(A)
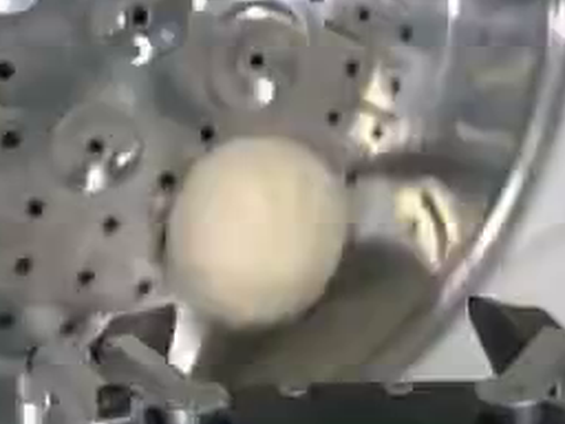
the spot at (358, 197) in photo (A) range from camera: 12.6 inches
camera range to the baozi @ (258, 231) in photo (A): 10.9 inches
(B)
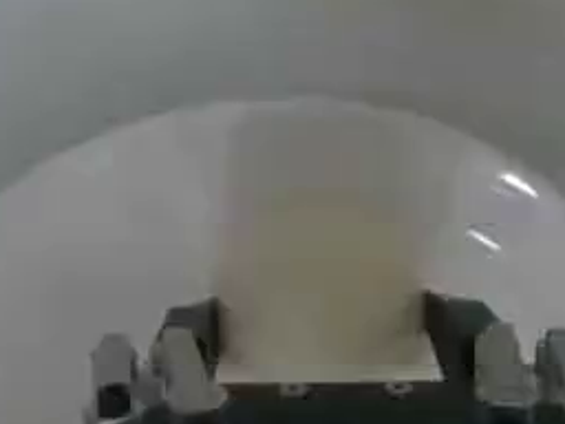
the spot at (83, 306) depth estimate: 9.2 inches
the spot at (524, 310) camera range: 10.3 inches
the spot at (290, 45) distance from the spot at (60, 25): 3.1 inches
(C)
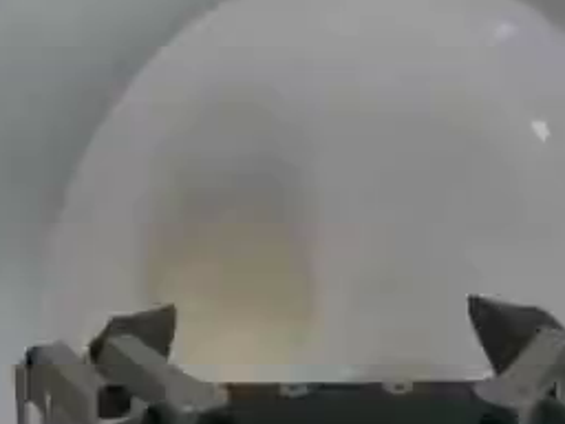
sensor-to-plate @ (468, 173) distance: 14.5 inches
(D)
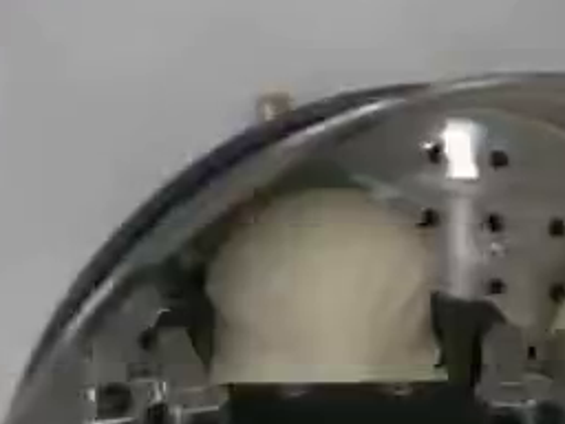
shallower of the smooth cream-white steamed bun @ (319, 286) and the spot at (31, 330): The smooth cream-white steamed bun @ (319, 286)
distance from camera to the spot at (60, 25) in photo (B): 9.4 inches
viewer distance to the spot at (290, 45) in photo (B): 10.0 inches
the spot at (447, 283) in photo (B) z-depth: 10.1 inches
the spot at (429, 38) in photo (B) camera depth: 10.4 inches
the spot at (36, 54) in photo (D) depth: 14.5 inches
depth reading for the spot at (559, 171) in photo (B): 10.9 inches
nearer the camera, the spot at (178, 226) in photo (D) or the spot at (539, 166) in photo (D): The spot at (178, 226) in photo (D)
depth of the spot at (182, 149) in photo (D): 15.1 inches
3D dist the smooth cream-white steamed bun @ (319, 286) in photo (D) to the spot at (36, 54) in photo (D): 9.3 inches
